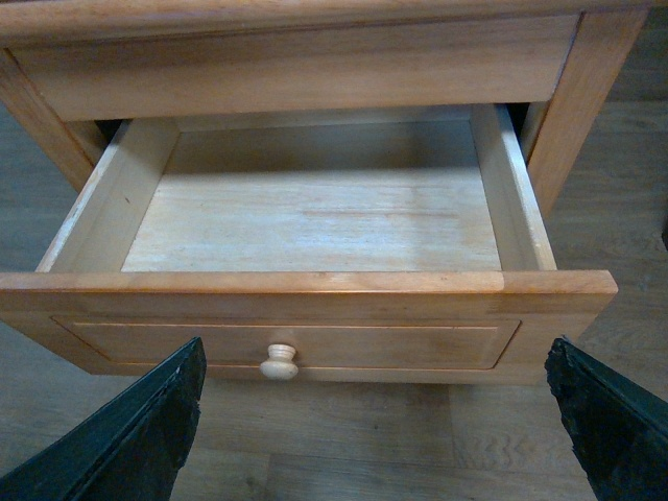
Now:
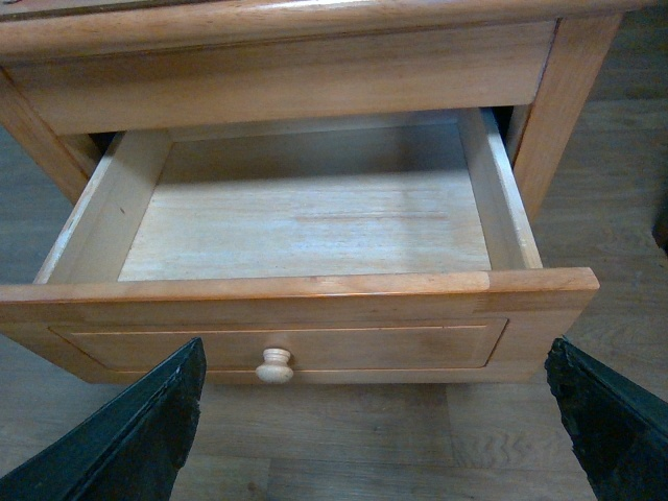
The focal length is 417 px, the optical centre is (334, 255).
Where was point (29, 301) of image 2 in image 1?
[31, 289]
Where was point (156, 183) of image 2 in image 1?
[161, 173]
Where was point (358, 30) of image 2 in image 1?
[374, 20]
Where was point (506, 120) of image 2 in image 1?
[521, 118]
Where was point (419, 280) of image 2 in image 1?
[431, 278]
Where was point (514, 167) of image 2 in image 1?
[528, 166]
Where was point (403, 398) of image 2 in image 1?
[405, 396]
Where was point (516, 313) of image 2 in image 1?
[529, 315]
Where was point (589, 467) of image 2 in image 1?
on the gripper
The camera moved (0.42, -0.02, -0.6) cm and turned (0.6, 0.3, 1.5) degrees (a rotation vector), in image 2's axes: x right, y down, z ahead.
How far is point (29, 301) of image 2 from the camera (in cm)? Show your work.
Match in image 1: (31, 289)
Lens distortion: small
Corrected for the turn = (31, 289) rotated by (-0.6, -0.3, -1.5) degrees = (28, 302)
Disparity in x = 28 − 29 = -1 px, too small to triangulate
Estimated depth ≈ 24.0 cm
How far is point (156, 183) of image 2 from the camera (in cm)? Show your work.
Match in image 1: (161, 173)
Lens distortion: small
Corrected for the turn = (161, 173) rotated by (-0.6, -0.3, -1.5) degrees = (157, 182)
Disparity in x = 157 − 156 = 1 px, too small to triangulate
Estimated depth ≈ 43.8 cm
